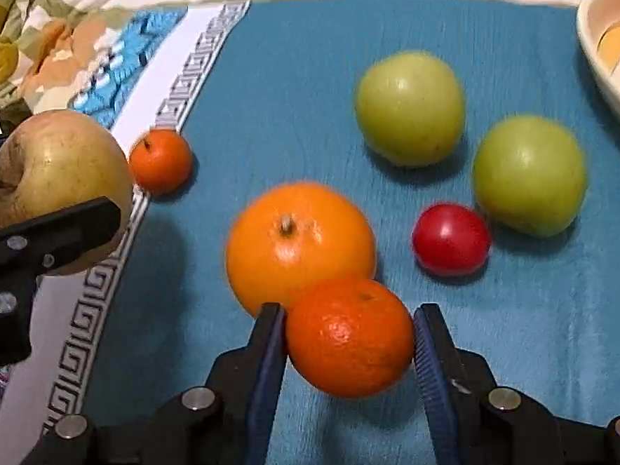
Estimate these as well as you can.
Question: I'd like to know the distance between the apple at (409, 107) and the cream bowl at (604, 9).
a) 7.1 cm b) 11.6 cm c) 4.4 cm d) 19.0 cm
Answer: d

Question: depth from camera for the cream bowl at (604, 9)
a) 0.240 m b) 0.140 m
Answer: a

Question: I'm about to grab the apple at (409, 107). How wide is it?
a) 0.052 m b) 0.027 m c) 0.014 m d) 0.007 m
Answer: a

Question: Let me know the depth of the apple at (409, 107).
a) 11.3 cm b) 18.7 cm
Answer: b

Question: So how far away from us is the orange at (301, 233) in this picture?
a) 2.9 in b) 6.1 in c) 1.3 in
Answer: b

